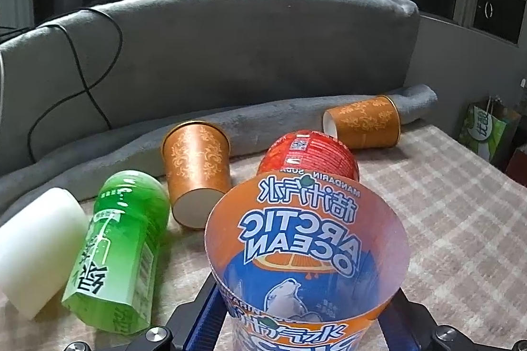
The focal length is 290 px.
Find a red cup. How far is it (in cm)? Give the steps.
Location: (305, 150)
Edges: (267, 151), (353, 156)
Apparent size = sqrt((353 - 267)^2 + (156 - 151)^2) = 86 px
Physical size ≈ 6.6 cm
Depth = focal length * physical size / apparent size = 290 * 6.6 / 86 = 22.3 cm
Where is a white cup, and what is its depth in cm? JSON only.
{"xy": [56, 233], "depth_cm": 15.9}
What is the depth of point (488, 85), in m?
0.635
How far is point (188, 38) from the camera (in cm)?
26.9
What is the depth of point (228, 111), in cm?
32.2
